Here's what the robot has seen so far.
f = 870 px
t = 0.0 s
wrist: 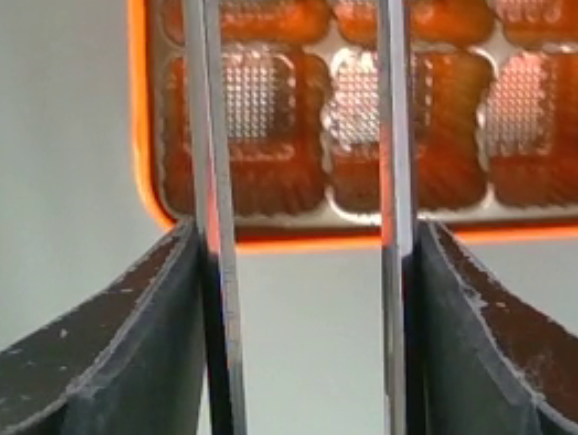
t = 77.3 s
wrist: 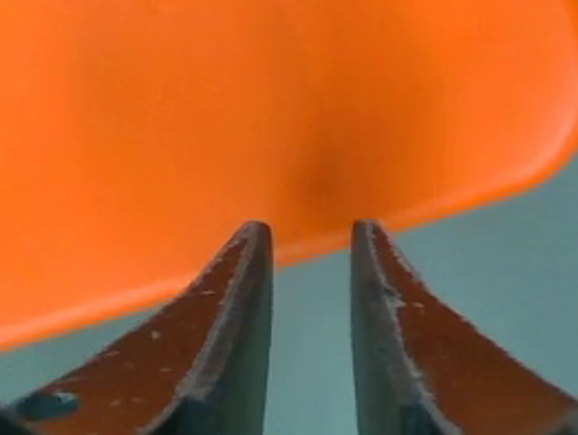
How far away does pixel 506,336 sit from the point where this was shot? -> around 0.236 m
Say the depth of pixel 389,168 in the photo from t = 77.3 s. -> around 0.164 m
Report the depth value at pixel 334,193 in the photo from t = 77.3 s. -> around 0.166 m
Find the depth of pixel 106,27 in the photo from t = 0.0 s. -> around 0.251 m
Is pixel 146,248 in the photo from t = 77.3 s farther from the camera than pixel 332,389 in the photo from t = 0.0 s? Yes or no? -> no
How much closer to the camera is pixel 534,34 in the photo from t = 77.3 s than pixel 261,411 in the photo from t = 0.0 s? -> 0.138 m
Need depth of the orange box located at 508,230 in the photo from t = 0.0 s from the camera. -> around 0.226 m
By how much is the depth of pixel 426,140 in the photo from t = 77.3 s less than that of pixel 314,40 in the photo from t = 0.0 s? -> 0.090 m
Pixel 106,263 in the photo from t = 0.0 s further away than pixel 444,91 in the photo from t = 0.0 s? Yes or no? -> yes
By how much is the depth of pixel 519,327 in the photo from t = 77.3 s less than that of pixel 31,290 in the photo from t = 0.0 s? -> 0.036 m
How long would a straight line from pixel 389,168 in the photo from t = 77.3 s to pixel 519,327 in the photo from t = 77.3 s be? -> around 0.092 m
